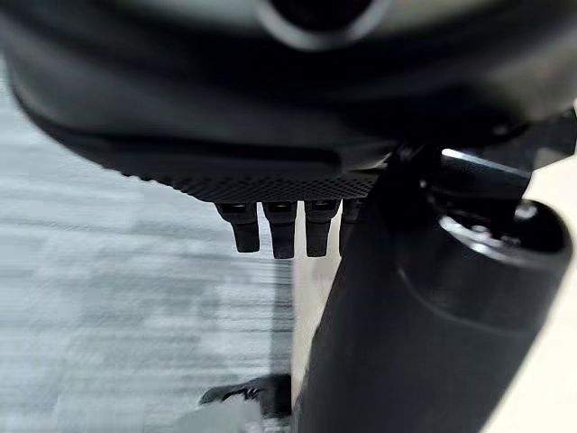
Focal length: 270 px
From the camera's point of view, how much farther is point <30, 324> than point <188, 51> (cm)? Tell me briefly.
Approximately 50 centimetres.
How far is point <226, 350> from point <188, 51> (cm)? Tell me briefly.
It's about 66 centimetres.
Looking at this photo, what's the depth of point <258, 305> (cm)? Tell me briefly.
About 65 centimetres.
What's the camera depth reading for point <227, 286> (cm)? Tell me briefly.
About 65 centimetres from the camera.
